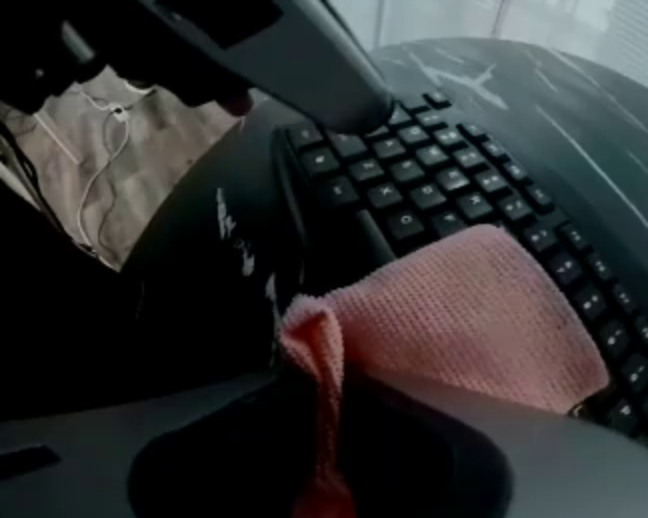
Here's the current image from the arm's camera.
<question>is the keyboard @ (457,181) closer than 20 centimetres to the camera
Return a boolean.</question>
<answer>true</answer>
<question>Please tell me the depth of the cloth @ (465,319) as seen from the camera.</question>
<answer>11.8 centimetres</answer>
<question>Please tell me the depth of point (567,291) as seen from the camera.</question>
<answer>11.2 centimetres</answer>
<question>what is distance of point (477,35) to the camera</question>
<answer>92.2 centimetres</answer>
